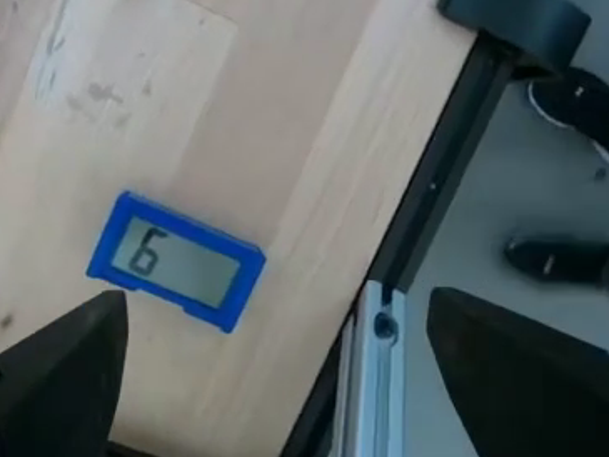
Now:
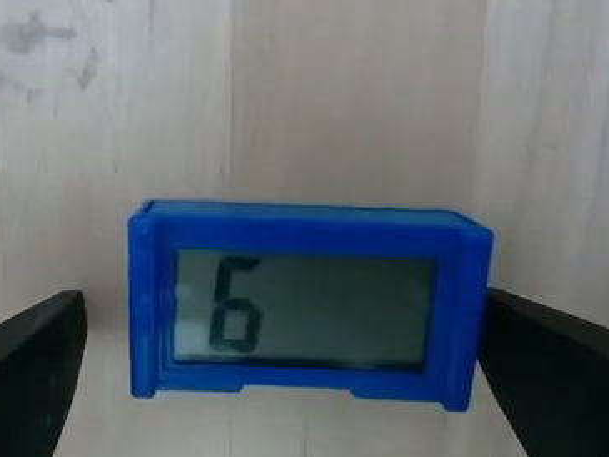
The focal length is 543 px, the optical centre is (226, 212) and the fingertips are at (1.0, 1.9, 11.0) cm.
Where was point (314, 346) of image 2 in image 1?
[175, 283]
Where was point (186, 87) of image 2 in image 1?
[163, 145]
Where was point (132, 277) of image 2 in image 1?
[108, 223]
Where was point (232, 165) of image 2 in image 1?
[171, 186]
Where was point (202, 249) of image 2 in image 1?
[144, 220]
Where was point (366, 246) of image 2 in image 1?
[214, 246]
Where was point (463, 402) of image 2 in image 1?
[230, 330]
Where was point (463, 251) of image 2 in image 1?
[253, 262]
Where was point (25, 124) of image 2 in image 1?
[83, 131]
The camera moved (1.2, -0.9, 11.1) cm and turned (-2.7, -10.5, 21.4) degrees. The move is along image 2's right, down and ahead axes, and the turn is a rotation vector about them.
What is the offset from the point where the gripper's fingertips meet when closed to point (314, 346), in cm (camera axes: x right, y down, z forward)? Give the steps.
Match in image 1: (175, 283)
Lens distortion: small
Without the rotation = (175, 283) rotated by (2.7, 10.5, -21.4) degrees = (297, 253)
Parallax in y = 253 - 346 = -93 px
Pixels from centre = 253 - 212 = 41 px
Depth = (focal length · move down - pixels from centre · move ahead) / parallax = (543 · (-0.9) - 41 · 11.1) / (-93) = (-488.7 - 455.1) / (-93) = -943.8 / (-93) = 10.1 cm
Right of the camera = (x - centre x) · depth / focal length = (314 - 226) · 10.1 / 543 = 1.6 cm
Down from the camera = (y - centre y) · depth / focal length = (346 - 212) · 10.1 / 543 = 2.5 cm
Offset = (right, down, depth) - fingertips = (1.6, 2.5, 10.1) - (1.0, 1.9, 11.0) = (0.6, 0.6, -0.9) cm
Is that point where the fingertips would close? yes
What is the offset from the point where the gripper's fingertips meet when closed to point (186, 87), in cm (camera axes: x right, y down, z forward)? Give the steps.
Match in image 1: (163, 145)
Lens distortion: small
Without the rotation = (163, 145) rotated by (2.7, 10.5, -21.4) degrees = (236, 129)
Parallax in x = 236 - 186 = 50 px
Pixels from centre = 236 - 226 = 10 px
Depth = (focal length · move right - pixels from centre · move ahead) / parallax = (543 · 1.2 - 10 · 11.1) / 50 = (651.6 - 111) / 50 = 540.6 / 50 = 10.8 cm
Right of the camera = (x - centre x) · depth / focal length = (186 - 226) · 10.8 / 543 = -0.8 cm
Down from the camera = (y - centre y) · depth / focal length = (87 - 212) · 10.8 / 543 = -2.5 cm
Offset = (right, down, depth) - fingertips = (-0.8, -2.5, 10.8) - (1.0, 1.9, 11.0) = (-1.8, -4.4, -0.2) cm
Is that point where the fingertips would close? no
